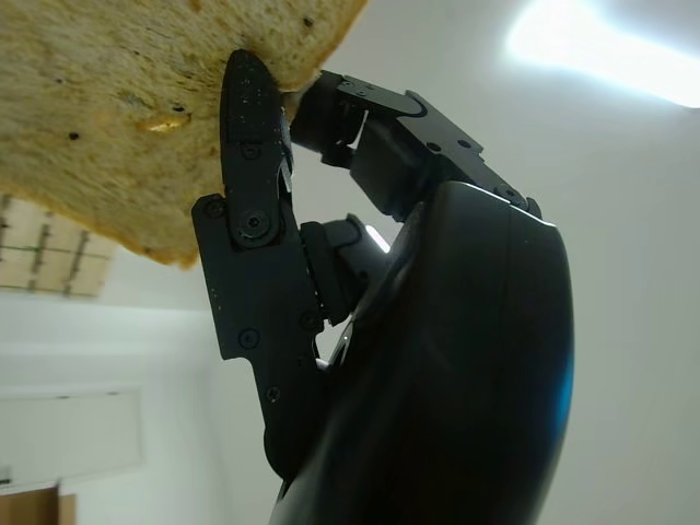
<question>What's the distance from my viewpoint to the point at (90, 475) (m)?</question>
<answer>2.259 m.</answer>
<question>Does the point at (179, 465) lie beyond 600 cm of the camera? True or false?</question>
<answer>False.</answer>
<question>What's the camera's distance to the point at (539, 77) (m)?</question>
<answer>1.874 m.</answer>
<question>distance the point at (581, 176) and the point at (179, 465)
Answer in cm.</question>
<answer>338.9 cm.</answer>
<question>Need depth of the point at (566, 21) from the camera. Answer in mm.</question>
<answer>1789 mm.</answer>
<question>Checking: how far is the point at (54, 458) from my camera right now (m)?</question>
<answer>2.184 m.</answer>
